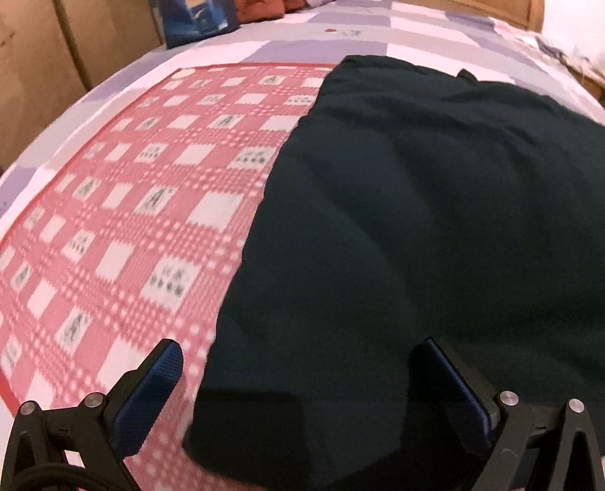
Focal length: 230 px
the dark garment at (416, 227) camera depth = 0.121 m
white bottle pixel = no white bottle visible
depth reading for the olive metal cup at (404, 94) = not in frame
